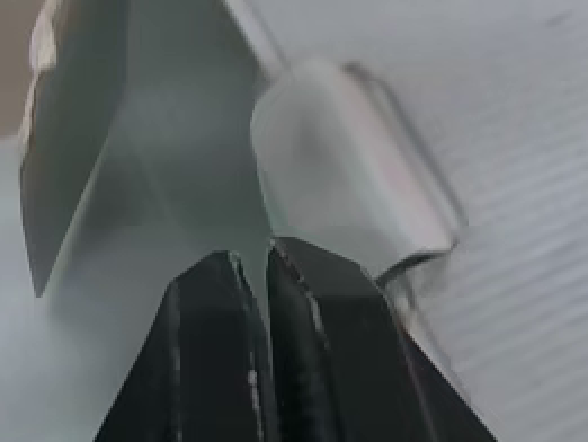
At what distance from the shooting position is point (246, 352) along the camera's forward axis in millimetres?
75

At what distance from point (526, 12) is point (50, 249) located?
4.44 inches

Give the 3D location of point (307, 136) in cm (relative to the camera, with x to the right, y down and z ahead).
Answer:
(0.2, -1.1, 11.7)

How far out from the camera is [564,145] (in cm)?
12.5

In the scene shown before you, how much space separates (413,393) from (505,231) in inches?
1.97

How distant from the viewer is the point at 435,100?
0.123 m

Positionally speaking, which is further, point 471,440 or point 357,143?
point 357,143

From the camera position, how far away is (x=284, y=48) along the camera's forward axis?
0.122 meters

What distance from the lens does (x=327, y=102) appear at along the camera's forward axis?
116 mm

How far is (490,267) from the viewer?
4.51 inches

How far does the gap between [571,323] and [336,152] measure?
0.036 meters

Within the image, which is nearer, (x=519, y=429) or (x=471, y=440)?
(x=471, y=440)

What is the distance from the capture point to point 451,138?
0.121m

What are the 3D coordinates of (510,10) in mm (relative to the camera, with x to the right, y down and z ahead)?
(31, -31, 133)

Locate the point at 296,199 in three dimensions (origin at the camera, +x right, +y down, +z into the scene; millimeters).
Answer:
(0, -3, 119)

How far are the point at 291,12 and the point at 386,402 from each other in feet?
0.232

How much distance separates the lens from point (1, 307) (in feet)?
0.640

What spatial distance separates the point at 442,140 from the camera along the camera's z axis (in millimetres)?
121

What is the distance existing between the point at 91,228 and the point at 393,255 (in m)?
0.109

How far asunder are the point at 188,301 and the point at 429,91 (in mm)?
57
